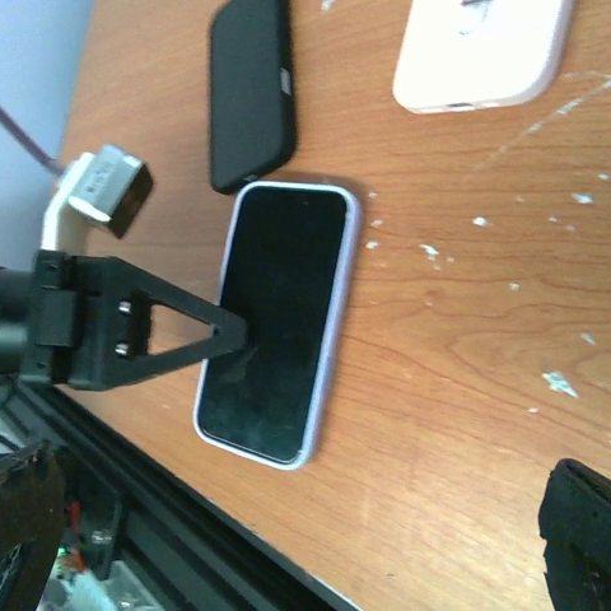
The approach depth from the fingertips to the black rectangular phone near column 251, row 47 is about 0.308m.
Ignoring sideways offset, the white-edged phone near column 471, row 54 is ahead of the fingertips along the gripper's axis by 0.177m.
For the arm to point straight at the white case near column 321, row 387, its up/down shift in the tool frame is 0.083m down.
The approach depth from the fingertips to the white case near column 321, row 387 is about 0.135m.
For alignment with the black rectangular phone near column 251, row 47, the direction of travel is left.
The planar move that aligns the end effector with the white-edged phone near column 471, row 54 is 0.074m to the right and 0.069m up.
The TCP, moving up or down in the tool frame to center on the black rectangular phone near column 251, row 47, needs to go 0.071m up.
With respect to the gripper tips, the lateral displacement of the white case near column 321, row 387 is 0.009m to the right.
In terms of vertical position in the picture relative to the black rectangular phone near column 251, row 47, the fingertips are further down.
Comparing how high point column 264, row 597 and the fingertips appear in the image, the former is lower.
